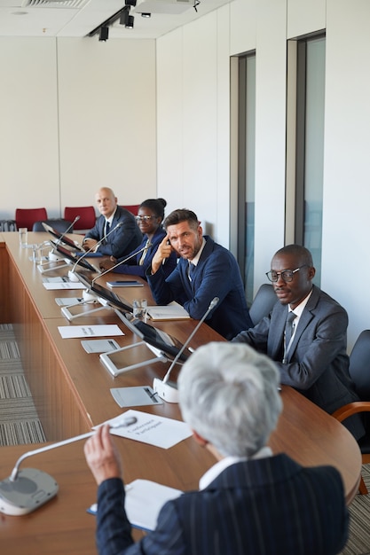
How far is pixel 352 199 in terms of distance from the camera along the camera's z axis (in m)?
5.45

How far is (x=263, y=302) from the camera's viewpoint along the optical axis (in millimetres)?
4207

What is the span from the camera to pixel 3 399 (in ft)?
16.1

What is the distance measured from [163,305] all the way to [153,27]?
5.88 metres

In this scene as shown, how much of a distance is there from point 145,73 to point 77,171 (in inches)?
66.8

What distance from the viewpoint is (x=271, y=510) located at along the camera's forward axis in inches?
52.2

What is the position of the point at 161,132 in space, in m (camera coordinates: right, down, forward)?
(-0.32, -2.03, 10.25)

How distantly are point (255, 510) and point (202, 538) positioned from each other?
0.35ft

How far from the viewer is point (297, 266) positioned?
3.21 metres

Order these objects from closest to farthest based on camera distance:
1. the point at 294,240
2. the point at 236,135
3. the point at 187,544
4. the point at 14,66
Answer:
1. the point at 187,544
2. the point at 294,240
3. the point at 236,135
4. the point at 14,66

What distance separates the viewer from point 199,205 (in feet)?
29.0

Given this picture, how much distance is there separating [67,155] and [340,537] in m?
9.29

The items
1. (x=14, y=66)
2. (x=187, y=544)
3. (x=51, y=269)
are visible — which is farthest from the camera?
(x=14, y=66)

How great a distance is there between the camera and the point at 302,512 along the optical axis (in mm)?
1355

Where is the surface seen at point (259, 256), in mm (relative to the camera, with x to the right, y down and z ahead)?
(731, -204, 7164)

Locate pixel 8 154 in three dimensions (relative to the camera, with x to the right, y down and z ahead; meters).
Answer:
(-2.42, -1.68, 10.02)

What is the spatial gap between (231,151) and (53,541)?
6.52 meters

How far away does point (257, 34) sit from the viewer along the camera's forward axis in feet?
22.8

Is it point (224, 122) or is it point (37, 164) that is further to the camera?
point (37, 164)

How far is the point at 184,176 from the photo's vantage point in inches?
371

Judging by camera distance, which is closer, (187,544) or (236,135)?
(187,544)

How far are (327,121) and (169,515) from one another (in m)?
4.85
